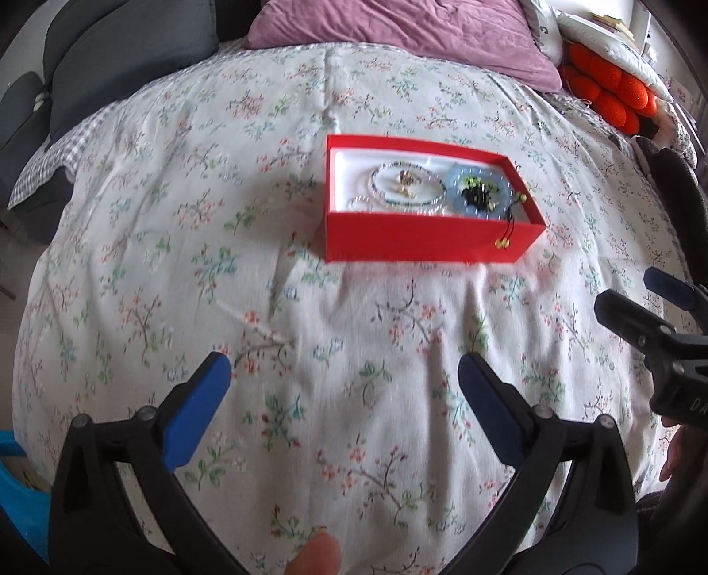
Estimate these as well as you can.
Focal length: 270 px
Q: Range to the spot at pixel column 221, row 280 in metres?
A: About 0.197 m.
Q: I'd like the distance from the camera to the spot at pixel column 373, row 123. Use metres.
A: That's 0.300 m.
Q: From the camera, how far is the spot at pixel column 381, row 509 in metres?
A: Estimated at 0.125 m.
